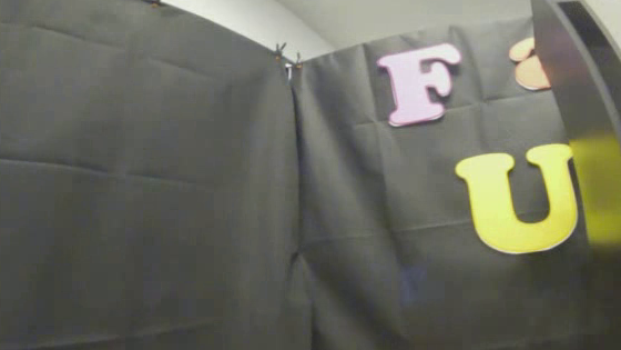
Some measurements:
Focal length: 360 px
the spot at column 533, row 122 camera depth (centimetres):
94.9
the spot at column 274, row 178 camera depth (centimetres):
117.2
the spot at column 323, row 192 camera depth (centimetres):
119.8
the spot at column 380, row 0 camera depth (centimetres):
281.8
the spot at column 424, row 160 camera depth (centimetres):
109.3
